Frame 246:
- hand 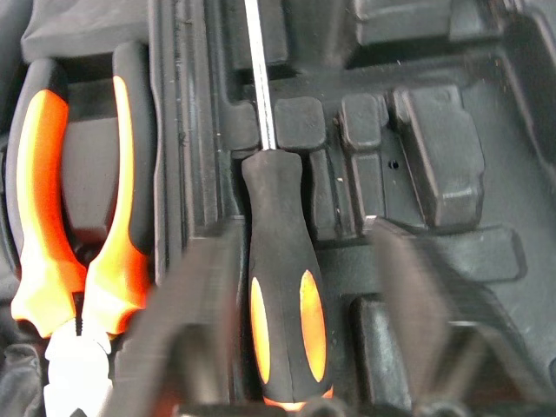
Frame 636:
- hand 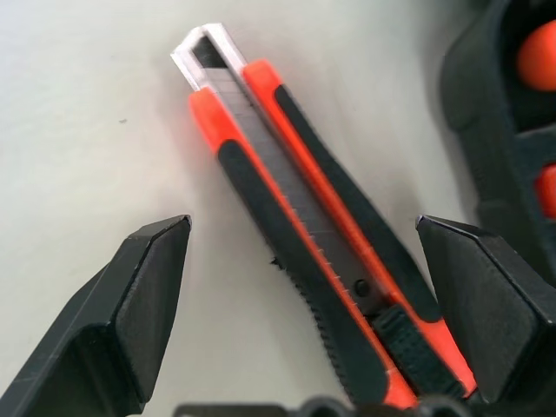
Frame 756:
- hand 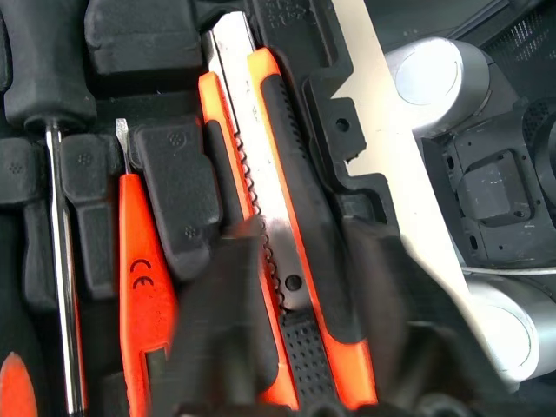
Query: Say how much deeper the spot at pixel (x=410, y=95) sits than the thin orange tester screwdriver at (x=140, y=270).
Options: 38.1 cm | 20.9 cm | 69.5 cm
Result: 20.9 cm
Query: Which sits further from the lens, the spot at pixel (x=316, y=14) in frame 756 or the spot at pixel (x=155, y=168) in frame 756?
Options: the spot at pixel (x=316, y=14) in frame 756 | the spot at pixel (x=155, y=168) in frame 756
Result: the spot at pixel (x=316, y=14) in frame 756
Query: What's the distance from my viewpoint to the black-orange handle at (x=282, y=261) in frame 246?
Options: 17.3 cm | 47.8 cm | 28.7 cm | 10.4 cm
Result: 10.4 cm
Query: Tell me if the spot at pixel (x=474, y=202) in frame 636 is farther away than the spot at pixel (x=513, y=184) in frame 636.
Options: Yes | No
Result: Yes
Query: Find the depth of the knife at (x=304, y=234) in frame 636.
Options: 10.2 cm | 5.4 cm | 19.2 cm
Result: 10.2 cm
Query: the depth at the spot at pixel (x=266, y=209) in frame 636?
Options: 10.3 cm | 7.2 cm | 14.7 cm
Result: 10.3 cm
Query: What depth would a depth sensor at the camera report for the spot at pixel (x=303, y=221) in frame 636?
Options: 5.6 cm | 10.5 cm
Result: 10.5 cm
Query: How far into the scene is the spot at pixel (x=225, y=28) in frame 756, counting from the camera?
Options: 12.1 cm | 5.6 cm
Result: 12.1 cm
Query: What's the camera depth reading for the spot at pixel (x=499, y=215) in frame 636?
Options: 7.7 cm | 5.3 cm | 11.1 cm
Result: 11.1 cm
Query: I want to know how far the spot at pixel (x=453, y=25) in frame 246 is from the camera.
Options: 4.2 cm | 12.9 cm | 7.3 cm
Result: 12.9 cm
